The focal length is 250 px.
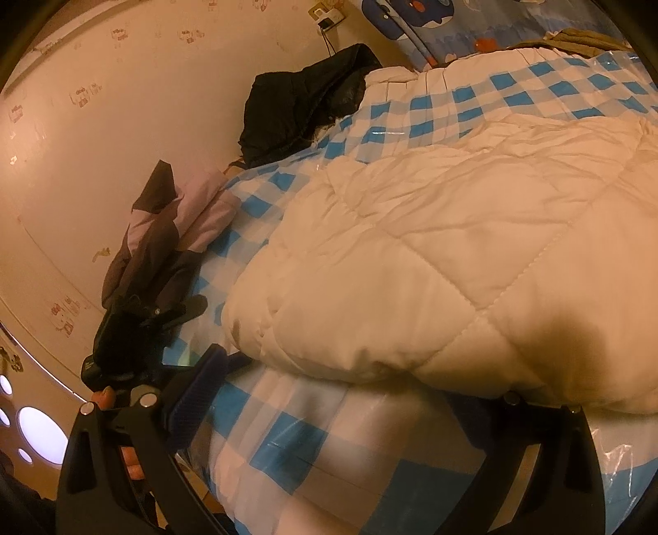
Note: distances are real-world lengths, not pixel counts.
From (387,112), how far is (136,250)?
1.944ft

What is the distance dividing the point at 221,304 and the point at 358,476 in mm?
319

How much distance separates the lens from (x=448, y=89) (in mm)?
433

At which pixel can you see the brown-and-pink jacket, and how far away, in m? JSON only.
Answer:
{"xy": [165, 231], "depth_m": 0.342}

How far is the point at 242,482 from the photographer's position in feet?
0.50

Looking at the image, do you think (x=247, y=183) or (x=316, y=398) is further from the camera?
(x=247, y=183)

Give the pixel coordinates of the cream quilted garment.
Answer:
[432,268]

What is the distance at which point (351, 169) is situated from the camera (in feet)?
0.99

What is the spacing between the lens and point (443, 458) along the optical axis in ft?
0.33

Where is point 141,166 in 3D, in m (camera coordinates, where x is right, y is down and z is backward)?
(-0.586, -0.341, -0.572)

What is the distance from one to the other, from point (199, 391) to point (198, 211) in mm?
381

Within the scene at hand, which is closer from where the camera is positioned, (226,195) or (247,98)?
(226,195)

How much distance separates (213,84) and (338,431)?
108.9 centimetres

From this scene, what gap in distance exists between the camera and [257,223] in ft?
1.58

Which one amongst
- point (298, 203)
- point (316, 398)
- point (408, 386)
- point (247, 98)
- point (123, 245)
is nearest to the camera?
point (408, 386)

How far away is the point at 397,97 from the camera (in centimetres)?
51.9

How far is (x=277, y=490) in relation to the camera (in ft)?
0.44

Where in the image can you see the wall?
(103, 124)

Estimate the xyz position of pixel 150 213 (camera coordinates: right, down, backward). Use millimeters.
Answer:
(-336, -117, -377)

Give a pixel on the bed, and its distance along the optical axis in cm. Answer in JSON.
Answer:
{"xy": [313, 436], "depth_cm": 15.9}

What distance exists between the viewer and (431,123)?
0.42 metres
